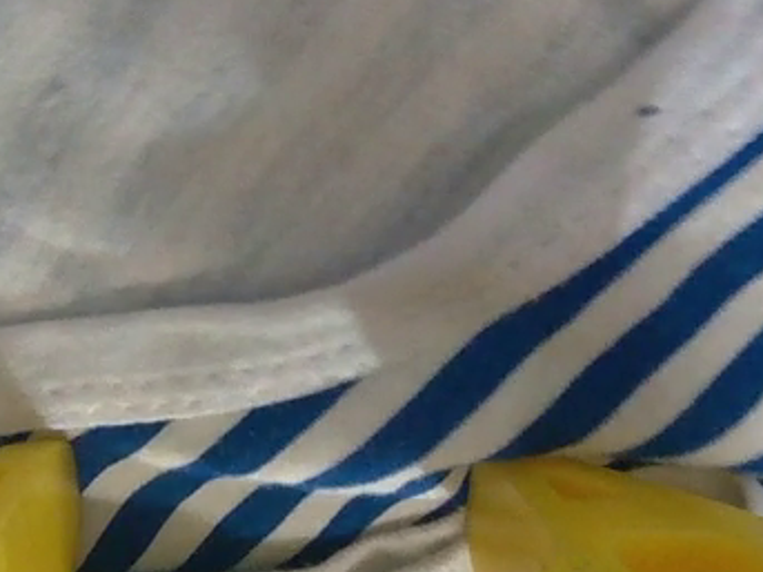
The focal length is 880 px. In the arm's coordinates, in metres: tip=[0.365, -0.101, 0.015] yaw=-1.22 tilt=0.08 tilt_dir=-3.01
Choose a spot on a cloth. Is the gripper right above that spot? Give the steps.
Cloth: pixel (439, 14)
Going straight down, the gripper lands at: (272, 490)
Error right in the image ~ 0.012 m
Error up in the image ~ 0.054 m
Image right, in the arm's axes = (cos(yaw), sin(yaw)) = (cos(-1.22), sin(-1.22)) = (0.344, -0.939)
Image up, in the arm's axes = (-sin(yaw), cos(yaw)) = (0.939, 0.344)
Move = error right * image right + error up * image up = 0.012 * (0.344, -0.939) + 0.054 * (0.939, 0.344) = (0.055, 0.007) m
Goal = tip + move = (0.365, -0.101) + (0.055, 0.007) = (0.420, -0.094) m
Distance to move = sqrt(0.055**2 + 0.007**2) = 0.055 m
Lined up (within 0.02 m)? 0.055 >= 0.02, so no
